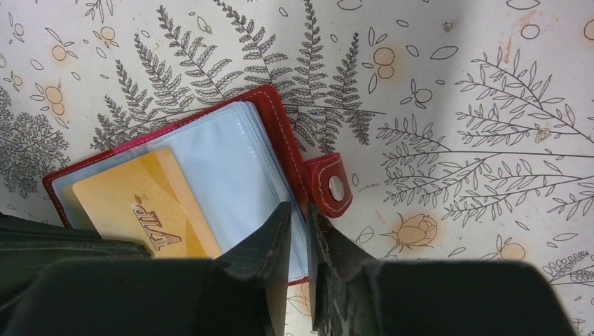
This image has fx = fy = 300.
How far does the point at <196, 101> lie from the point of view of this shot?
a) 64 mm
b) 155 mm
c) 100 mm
b
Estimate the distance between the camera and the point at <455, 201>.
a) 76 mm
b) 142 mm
b
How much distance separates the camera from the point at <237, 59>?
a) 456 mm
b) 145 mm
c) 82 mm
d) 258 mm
b
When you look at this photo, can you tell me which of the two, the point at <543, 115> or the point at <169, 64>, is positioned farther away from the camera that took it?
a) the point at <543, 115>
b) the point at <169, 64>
b
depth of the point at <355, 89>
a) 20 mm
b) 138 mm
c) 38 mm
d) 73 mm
b
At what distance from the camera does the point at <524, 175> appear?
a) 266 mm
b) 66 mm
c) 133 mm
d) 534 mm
c
